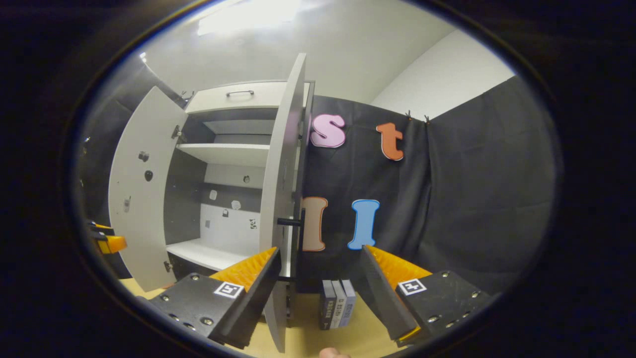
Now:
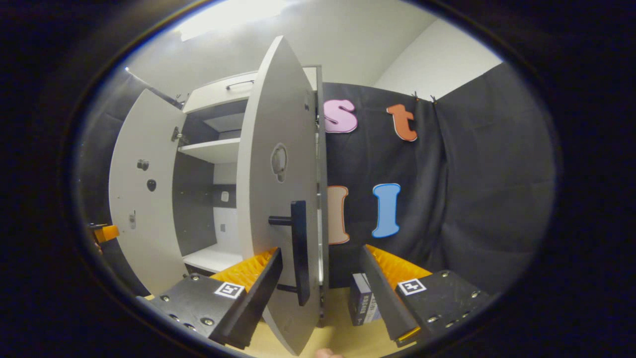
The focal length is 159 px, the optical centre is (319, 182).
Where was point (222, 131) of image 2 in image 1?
[218, 133]
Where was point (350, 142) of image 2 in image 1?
[335, 157]
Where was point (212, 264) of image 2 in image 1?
[195, 256]
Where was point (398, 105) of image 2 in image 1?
[388, 123]
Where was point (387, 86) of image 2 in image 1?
[382, 104]
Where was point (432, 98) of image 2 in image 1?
[425, 118]
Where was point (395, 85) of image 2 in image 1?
[391, 103]
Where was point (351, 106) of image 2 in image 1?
[341, 122]
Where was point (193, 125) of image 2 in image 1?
[192, 125]
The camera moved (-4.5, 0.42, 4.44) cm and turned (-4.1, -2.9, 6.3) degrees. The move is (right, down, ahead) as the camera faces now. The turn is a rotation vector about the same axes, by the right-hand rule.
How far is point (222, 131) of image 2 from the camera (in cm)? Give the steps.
Same point in image 1: (218, 133)
Lens distortion: too large to triangulate
Depth ≈ 66.4 cm
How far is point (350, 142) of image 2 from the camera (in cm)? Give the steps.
Same point in image 1: (335, 157)
Lens distortion: too large to triangulate
Depth ≈ 75.0 cm
